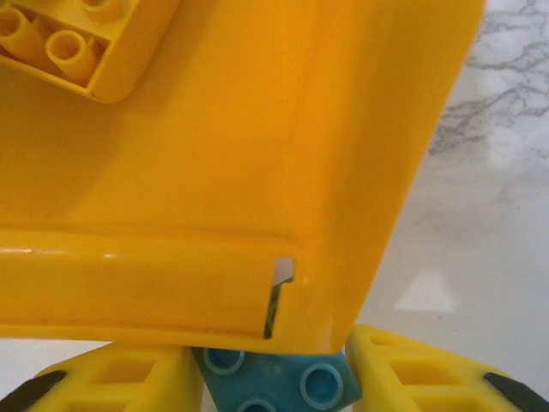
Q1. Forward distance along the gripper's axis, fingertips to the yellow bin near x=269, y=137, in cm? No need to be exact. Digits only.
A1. 3

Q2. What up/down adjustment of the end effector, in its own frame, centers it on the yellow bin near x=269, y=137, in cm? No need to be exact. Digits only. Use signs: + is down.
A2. -5

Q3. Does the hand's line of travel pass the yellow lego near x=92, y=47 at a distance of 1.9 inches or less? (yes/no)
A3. No

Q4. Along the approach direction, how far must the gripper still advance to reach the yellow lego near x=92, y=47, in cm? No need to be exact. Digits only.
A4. 3

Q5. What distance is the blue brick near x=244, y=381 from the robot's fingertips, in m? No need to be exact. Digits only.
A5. 0.02

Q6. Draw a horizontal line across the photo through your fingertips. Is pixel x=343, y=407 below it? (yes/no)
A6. Yes

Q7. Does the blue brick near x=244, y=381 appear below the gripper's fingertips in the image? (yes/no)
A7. Yes

